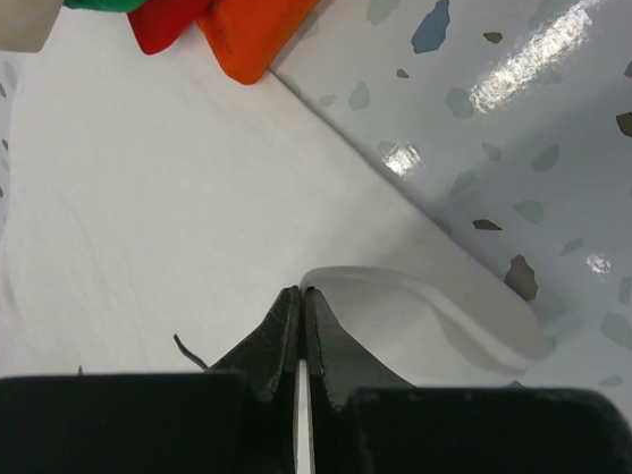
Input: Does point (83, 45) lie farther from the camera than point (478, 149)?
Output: yes
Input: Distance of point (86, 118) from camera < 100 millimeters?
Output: no
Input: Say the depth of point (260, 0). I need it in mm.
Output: 171 millimeters
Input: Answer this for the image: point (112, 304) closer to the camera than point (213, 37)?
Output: no
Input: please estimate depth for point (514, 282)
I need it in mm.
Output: 180 millimeters
